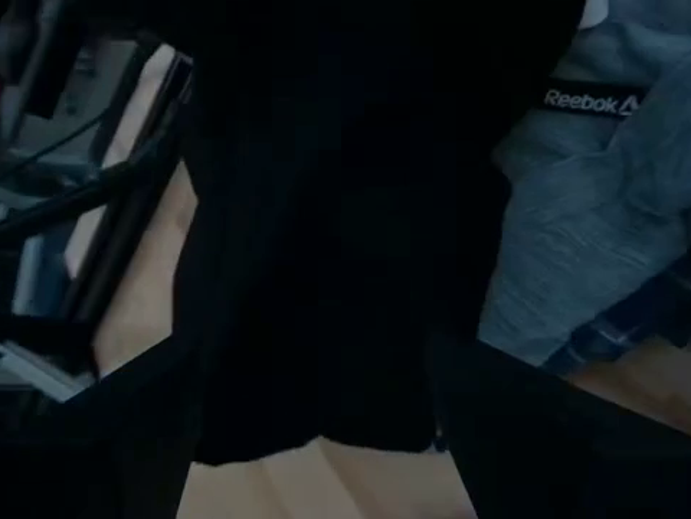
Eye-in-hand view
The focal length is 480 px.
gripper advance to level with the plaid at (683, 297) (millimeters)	37
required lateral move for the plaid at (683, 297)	right
